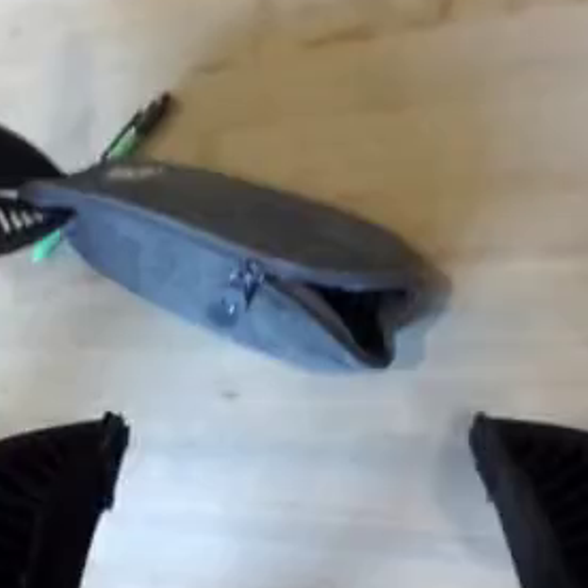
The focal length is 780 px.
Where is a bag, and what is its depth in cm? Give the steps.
Pixel: (218, 229)
Endpoints: (44, 181), (423, 327)
Span in pixels = √((423 - 44)² + (327 - 181)²) = 406 px
Real span ≈ 21.6 cm
Depth = focal length × real span / span in pixels = 780 × 21.6 / 406 = 41.5 cm
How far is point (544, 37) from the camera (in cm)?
40.7
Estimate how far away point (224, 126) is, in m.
0.487
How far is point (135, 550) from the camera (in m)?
0.491
